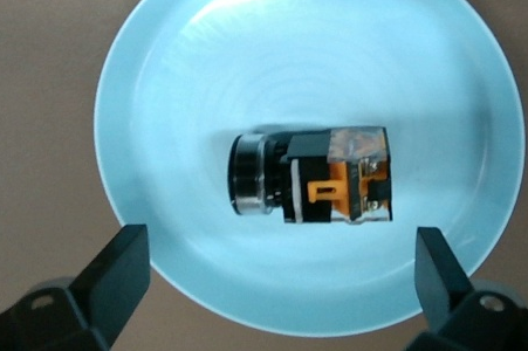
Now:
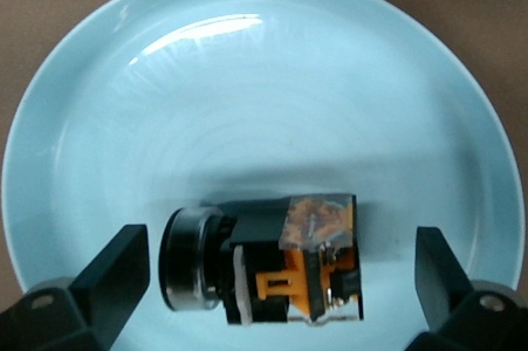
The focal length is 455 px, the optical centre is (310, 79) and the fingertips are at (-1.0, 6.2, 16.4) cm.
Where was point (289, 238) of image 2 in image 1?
[334, 154]
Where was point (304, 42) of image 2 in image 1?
out of view
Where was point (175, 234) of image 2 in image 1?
[239, 153]
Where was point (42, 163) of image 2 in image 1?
[124, 97]
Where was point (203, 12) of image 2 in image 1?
out of view
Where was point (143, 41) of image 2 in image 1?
out of view
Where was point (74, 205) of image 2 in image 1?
[148, 133]
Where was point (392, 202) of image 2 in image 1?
[416, 134]
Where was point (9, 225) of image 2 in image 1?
[99, 148]
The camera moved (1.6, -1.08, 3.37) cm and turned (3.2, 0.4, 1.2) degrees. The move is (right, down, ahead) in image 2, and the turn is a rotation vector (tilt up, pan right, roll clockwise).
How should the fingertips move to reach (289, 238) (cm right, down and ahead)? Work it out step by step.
In image 1: (334, 154)
Lens distortion: small
Corrected for the turn = (334, 154) rotated by (-3.2, -0.4, -1.2) degrees = (333, 180)
Disparity in y = 180 - 238 = -58 px
Pixels from centre = 180 - 79 = 101 px
Depth = (focal length * move down - pixels from centre * move ahead) / disparity = (455 * (-1.08) - 101 * 3.37) / (-58) = (-491.4 - 340.37) / (-58) = -831.77 / (-58) = 14.3 cm
Right of the camera = (x - centre x) * depth / focal length = (289 - 310) * 14.3 / 455 = -0.7 cm
Down from the camera = (y - centre y) * depth / focal length = (238 - 79) * 14.3 / 455 = 5.0 cm
Offset = (right, down, depth) - fingertips = (-0.7, 5.0, 14.3) - (-1.0, 6.2, 16.4) = (0.3, -1.2, -2.1) cm
Would the fingertips close on that exact spot? maybe
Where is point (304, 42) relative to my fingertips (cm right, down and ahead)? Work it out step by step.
In image 1: out of view, so can't triangulate
Estimated depth ≈ 15.8 cm
Right of the camera = (x - centre x) * depth / focal length = (304 - 310) * 15.8 / 455 = -0.2 cm
Down from the camera = (y - centre y) * depth / focal length = (42 - 79) * 15.8 / 455 = -1.3 cm
Offset = (right, down, depth) - fingertips = (-0.2, -1.3, 15.8) - (-1.0, 6.2, 16.4) = (0.8, -7.5, -0.6) cm
Would the fingertips close on that exact spot? no
